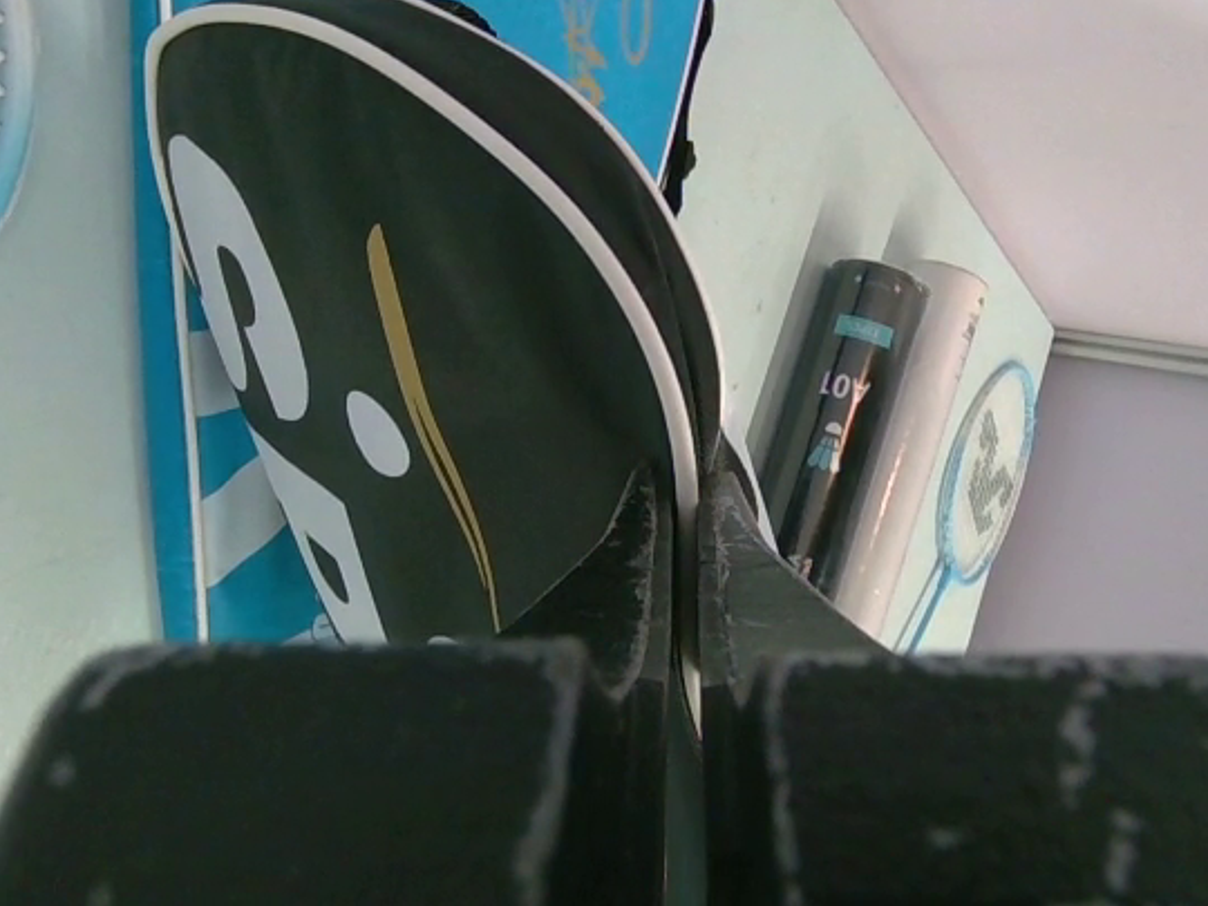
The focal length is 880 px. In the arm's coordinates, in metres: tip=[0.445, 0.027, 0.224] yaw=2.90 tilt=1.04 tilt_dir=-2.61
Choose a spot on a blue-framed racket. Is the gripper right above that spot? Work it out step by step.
Blue-framed racket: pixel (14, 128)
Going straight down, the gripper lands at: (515, 435)
Error right in the image ≈ -0.039 m
Error up in the image ≈ 0.065 m
Image right, in the arm's axes = (cos(yaw), sin(yaw)) = (cos(2.90), sin(2.90)) = (-0.971, 0.239)
Image up, in the arm's axes = (-sin(yaw), cos(yaw)) = (-0.239, -0.971)
Move = error right · image right + error up · image up = -0.039 · (-0.971, 0.239) + 0.065 · (-0.239, -0.971) = (0.022, -0.072) m
New position = tip + move = (0.445, 0.027) + (0.022, -0.072) = (0.467, -0.045) m
Distance to move = √(0.022² + (-0.072)²) = 0.075 m
Lined up (within 0.02 m)? 0.075 ≥ 0.02, so no
